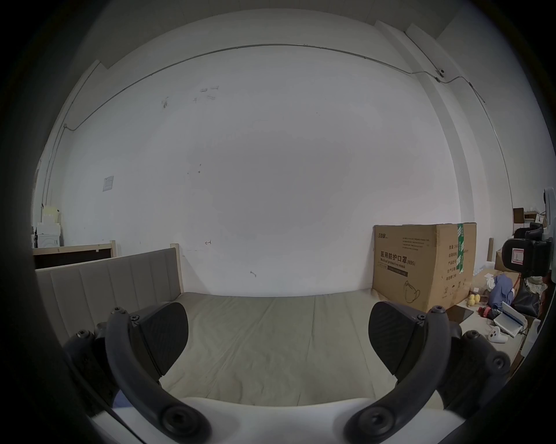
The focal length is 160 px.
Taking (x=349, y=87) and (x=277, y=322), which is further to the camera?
(x=349, y=87)

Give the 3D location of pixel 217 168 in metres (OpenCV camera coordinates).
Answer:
(-0.461, -0.412, 1.153)

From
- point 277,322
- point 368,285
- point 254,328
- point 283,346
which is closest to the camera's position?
point 283,346

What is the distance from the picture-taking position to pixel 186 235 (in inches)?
44.76

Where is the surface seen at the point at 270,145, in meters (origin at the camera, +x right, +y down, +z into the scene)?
(-0.064, -0.588, 1.156)

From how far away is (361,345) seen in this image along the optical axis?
0.49 meters

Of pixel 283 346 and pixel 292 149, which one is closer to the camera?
pixel 283 346

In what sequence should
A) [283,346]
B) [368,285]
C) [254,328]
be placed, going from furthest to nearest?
[368,285]
[254,328]
[283,346]

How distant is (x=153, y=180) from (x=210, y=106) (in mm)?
843

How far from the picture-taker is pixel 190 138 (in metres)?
1.16

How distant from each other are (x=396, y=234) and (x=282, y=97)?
1.41 metres

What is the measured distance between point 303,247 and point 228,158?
2.832 feet

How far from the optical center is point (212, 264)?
1.13 metres

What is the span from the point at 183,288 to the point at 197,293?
145 mm

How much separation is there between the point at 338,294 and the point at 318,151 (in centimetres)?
107.7

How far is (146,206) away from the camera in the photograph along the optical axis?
113.4 centimetres

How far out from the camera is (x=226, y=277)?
1.13 m

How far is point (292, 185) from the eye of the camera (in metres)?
1.15

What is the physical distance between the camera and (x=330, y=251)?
113.4cm

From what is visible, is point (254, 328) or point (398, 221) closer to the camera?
point (254, 328)

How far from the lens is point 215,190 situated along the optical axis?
1.15 meters

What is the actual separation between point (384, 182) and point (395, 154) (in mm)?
332

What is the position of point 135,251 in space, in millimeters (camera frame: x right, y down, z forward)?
(-1324, 269, 1121)
